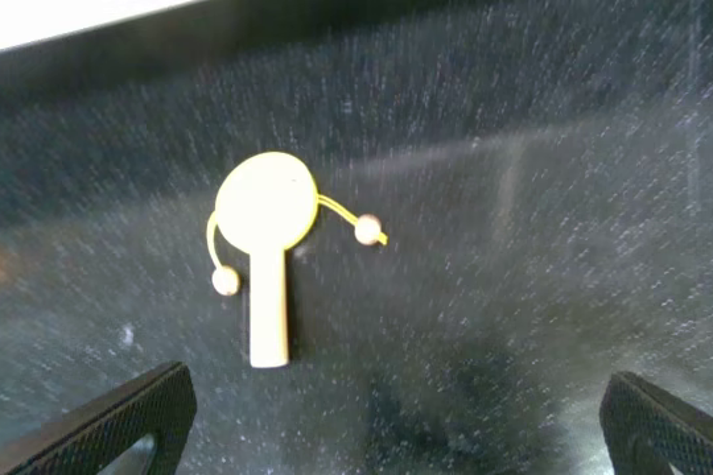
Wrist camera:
sideways offset of the handle at <270, 330> from fingertips (centimetres): 5.4 to the left
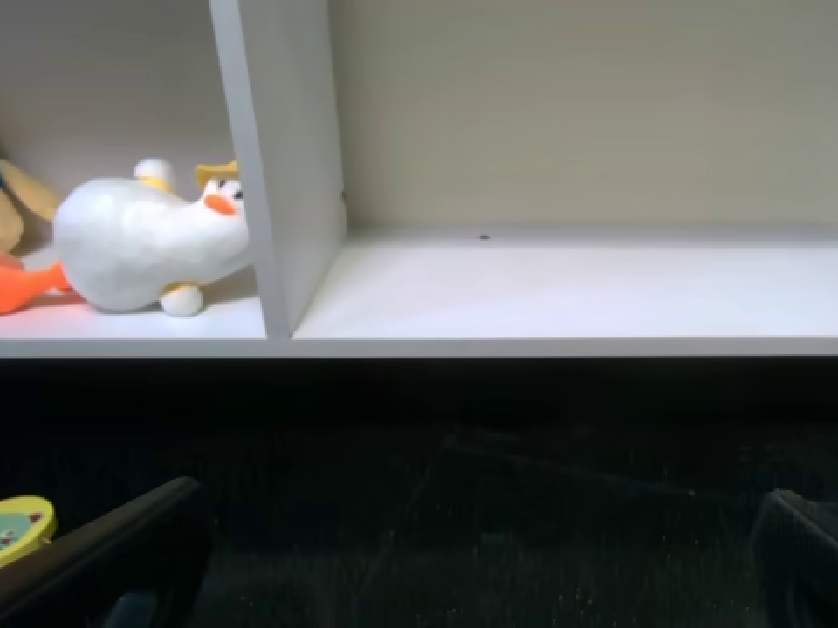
sideways offset of the white duck plush from fingertips (centimetres): 18.8 to the left
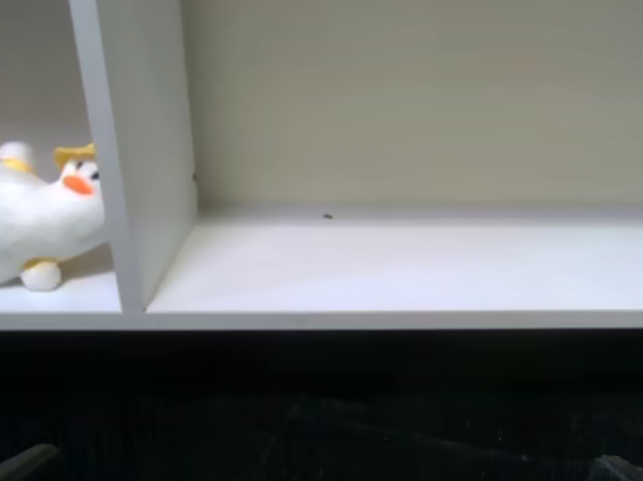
sideways offset of the white duck plush from fingertips (centimetres): 18.8 to the left
